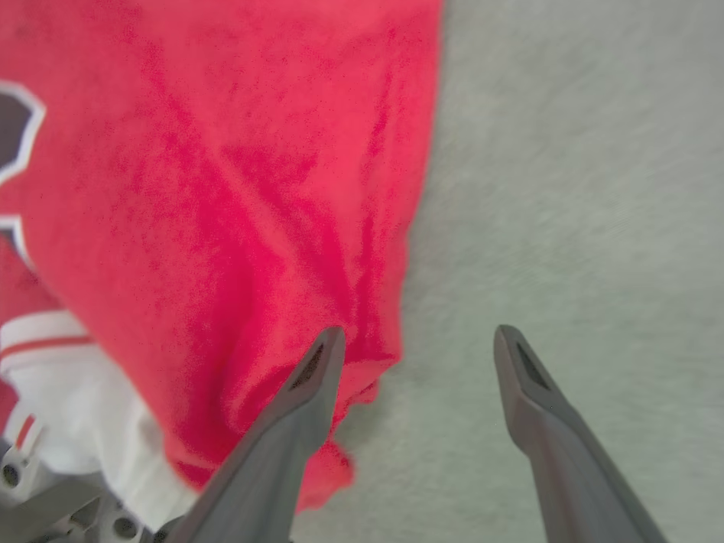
Question: is the spot at pixel (547,19) closer than 5.9 cm to the camera
[A] No
[B] Yes
Answer: A

Question: Tell me the distance from the camera to the spot at pixel (716,433).
[A] 28.3 cm
[B] 14.0 cm
Answer: B

Question: distance camera the spot at pixel (248,493)
[A] 3.2 cm
[B] 6.4 cm
[C] 25.2 cm
[D] 12.7 cm
Answer: B

